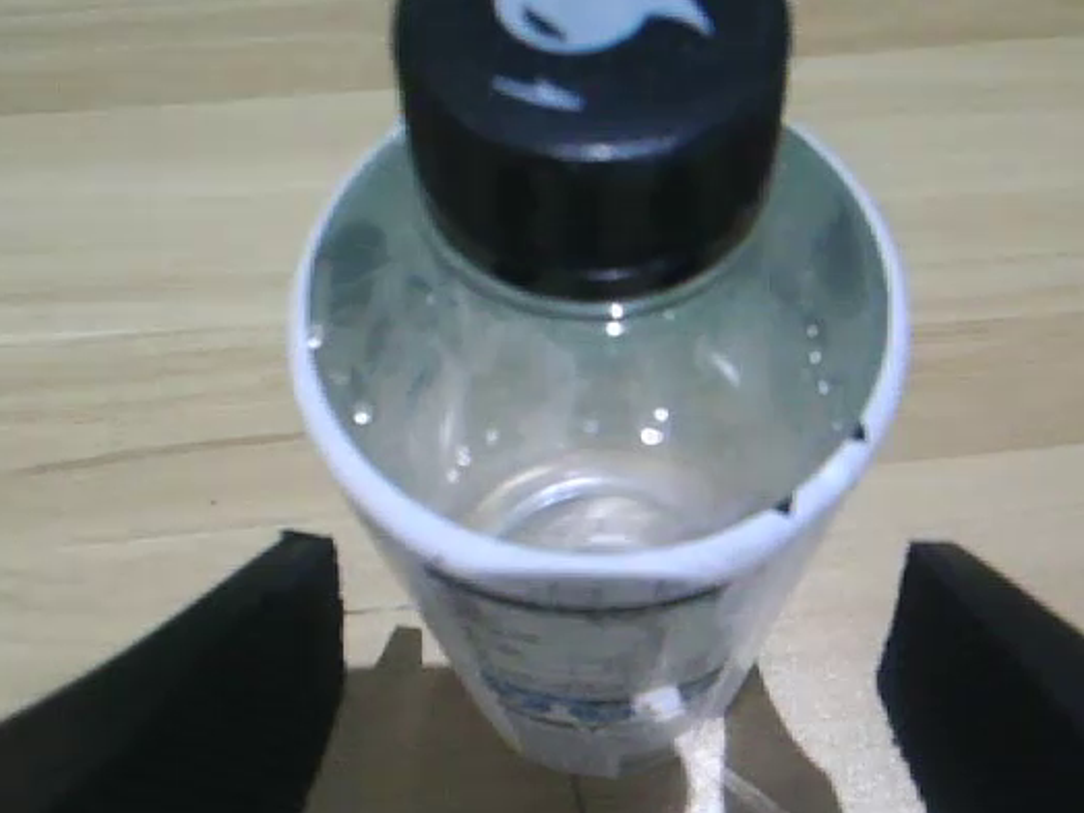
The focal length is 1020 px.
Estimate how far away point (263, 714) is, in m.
0.098
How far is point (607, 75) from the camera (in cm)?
7.1
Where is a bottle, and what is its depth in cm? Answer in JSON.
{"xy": [598, 340], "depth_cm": 8.6}
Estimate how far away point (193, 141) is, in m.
0.311
